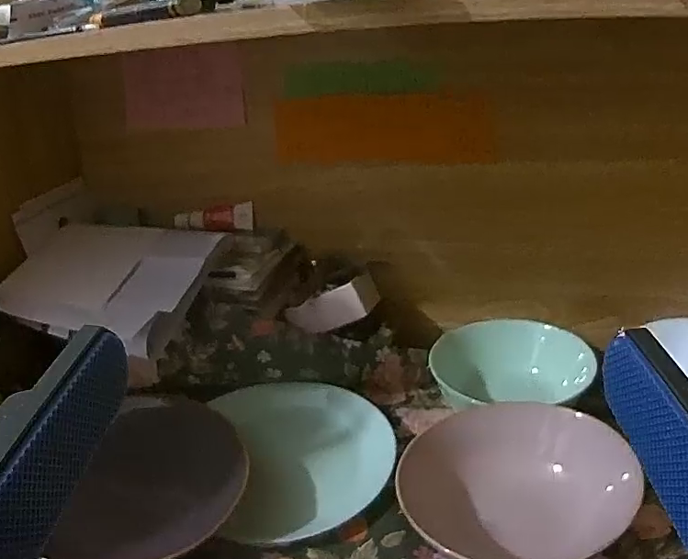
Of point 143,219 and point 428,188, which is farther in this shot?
point 143,219

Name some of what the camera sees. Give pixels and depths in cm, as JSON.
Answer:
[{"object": "pink bowl", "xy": [522, 487], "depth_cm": 37.5}, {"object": "mint green bowl", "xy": [513, 363], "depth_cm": 51.9}, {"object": "shelf", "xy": [471, 10], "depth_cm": 23.0}]

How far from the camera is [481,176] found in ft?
1.58

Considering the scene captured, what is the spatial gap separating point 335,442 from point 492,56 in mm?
346

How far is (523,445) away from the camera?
389 millimetres

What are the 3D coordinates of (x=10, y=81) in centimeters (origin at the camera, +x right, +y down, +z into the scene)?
(-34.5, -18.6, 48.1)

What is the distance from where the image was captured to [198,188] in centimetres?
57.3

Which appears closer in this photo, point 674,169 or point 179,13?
point 179,13

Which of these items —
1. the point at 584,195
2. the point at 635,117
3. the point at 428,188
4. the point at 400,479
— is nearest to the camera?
the point at 400,479

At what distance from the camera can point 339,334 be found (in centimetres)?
50.9

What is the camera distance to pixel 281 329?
0.47m

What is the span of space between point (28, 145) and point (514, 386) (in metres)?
0.54

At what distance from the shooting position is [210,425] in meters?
0.43

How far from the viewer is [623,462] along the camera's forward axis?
0.33 meters

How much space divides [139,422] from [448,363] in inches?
11.16

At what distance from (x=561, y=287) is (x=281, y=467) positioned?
29.8 centimetres

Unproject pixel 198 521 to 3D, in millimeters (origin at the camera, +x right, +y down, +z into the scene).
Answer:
(-96, 165, 346)

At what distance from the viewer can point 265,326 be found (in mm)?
472
